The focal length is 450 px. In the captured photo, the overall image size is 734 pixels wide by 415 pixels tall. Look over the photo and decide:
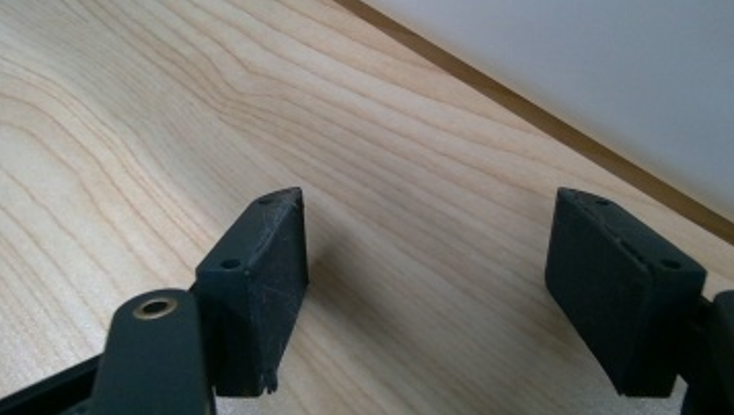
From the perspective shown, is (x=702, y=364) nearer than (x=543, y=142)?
Yes

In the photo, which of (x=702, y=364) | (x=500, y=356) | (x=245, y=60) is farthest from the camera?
(x=245, y=60)

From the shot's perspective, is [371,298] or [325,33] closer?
[371,298]

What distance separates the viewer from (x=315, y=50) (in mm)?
145

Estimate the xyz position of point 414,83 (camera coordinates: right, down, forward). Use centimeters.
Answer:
(1.5, -3.8, 13.6)

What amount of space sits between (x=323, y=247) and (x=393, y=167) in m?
0.03

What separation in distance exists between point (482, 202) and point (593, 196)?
3.5cm

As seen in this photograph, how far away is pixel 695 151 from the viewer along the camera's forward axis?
0.302 feet

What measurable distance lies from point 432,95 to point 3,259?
12.0cm

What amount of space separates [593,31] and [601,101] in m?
0.02

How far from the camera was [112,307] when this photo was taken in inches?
4.19

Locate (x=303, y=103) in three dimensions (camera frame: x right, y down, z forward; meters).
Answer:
(-0.019, -0.031, 0.134)

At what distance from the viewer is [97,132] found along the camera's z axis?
0.434 feet

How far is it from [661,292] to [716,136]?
48mm

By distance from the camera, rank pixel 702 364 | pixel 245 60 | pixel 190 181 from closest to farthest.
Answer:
pixel 702 364 < pixel 190 181 < pixel 245 60

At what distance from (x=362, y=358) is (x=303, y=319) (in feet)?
0.05

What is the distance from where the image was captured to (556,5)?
0.09m

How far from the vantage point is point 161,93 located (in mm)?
139

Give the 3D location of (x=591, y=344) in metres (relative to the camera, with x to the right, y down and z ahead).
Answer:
(0.039, 0.024, 0.075)

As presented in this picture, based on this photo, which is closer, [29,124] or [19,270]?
[19,270]

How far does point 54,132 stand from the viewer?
0.437 feet

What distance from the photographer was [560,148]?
0.399ft

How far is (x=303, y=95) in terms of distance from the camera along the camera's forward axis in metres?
0.14
